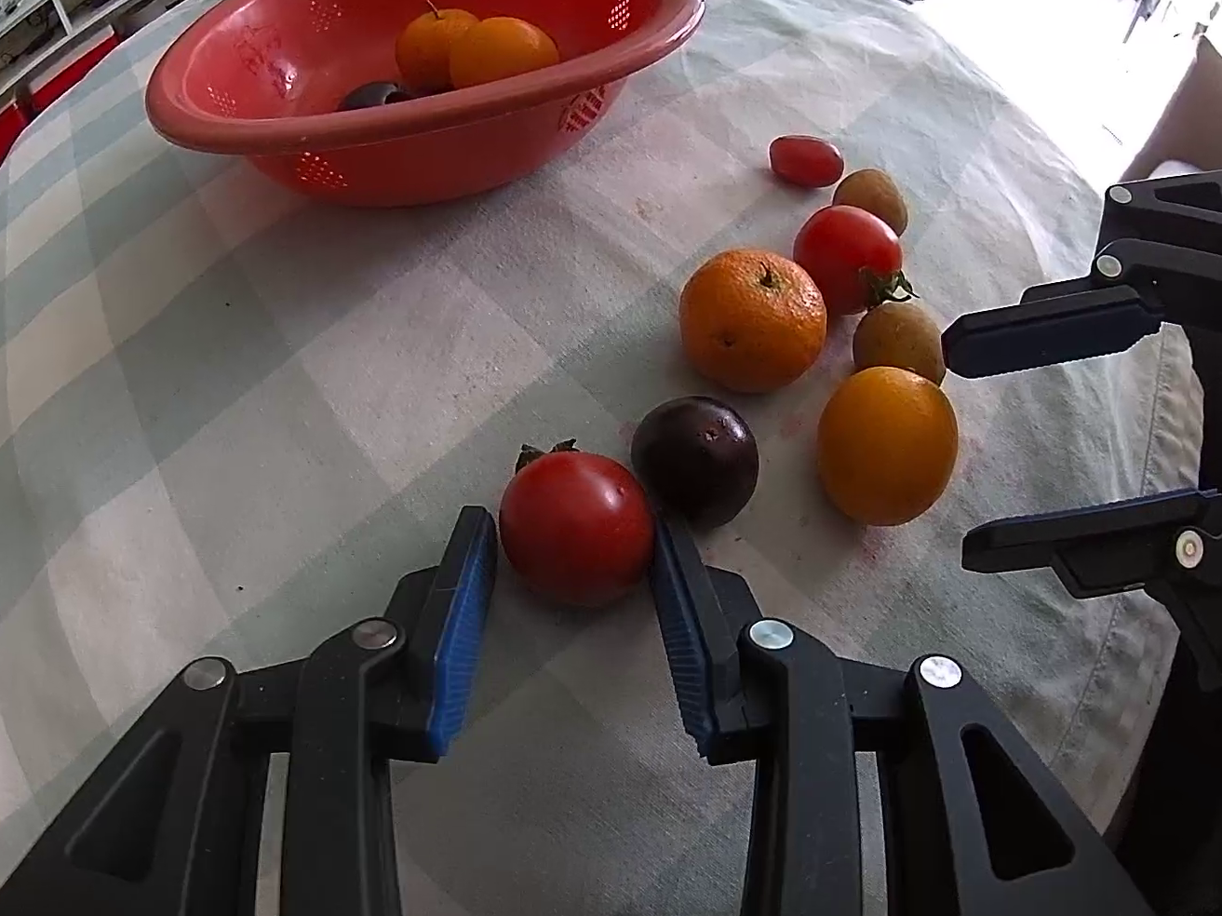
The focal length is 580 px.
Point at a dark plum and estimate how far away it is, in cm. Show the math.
Location: (695, 460)
Opposite edges: (659, 405), (739, 512)
Apparent size = √((739 - 659)² + (512 - 405)²) = 134 px
Physical size ≈ 2.9 cm
Distance from the camera = focal length · physical size / apparent size = 580 · 2.9 / 134 = 12.6 cm
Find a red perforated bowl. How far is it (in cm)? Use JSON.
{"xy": [363, 161], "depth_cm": 13.4}
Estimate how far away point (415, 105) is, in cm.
11.2
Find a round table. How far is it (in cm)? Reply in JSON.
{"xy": [212, 360], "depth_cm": 14.9}
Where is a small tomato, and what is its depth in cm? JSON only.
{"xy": [807, 161], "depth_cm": 17.9}
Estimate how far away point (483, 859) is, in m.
0.089
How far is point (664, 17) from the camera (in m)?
0.141
